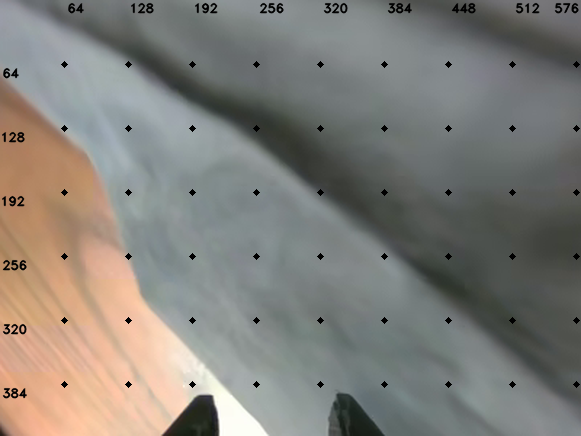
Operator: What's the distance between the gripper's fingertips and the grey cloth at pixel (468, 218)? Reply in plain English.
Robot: Distance from the fingertips to the grey cloth at pixel (468, 218): 10.1 cm.
